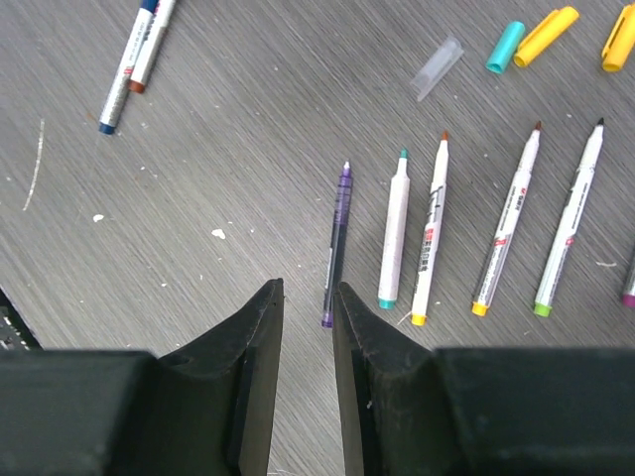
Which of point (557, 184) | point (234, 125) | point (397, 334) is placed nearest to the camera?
point (397, 334)

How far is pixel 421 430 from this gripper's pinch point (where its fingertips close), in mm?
109

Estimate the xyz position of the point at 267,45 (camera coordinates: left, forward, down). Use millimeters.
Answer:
(33, 289, -147)

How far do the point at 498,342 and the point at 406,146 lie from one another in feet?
0.498

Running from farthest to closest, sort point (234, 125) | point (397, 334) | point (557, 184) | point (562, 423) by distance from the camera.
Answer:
point (234, 125)
point (557, 184)
point (397, 334)
point (562, 423)

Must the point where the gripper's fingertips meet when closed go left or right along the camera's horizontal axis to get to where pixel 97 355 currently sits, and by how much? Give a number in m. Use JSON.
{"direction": "left", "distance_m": 0.017}

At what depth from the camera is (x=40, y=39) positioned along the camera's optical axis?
32.2 cm

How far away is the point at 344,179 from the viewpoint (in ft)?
0.904

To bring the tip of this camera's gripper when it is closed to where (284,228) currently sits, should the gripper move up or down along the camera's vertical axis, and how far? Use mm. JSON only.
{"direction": "up", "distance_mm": 28}

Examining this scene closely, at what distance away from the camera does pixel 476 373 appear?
0.108 feet

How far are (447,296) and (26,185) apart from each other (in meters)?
0.356

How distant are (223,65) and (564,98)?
24.2 centimetres

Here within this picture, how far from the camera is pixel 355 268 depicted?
28.6 centimetres

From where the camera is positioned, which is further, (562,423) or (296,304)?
(296,304)

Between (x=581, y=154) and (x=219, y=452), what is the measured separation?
290mm

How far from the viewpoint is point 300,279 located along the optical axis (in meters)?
0.293

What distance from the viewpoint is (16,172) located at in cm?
33.2

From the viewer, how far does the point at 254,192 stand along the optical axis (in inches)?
11.66

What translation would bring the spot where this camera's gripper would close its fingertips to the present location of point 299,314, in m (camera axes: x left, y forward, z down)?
(0.008, 0.145, 0.037)

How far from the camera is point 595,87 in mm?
253

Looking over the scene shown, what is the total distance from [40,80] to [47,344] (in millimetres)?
225

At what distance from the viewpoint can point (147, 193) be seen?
31.2 cm

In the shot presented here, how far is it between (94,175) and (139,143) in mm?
48

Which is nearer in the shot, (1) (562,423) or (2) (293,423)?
(1) (562,423)

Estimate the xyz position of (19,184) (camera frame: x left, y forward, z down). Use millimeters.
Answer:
(252, 332, -50)

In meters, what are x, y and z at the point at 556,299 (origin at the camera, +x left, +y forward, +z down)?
(-0.166, 0.263, 0.039)

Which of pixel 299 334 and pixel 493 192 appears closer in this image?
pixel 493 192
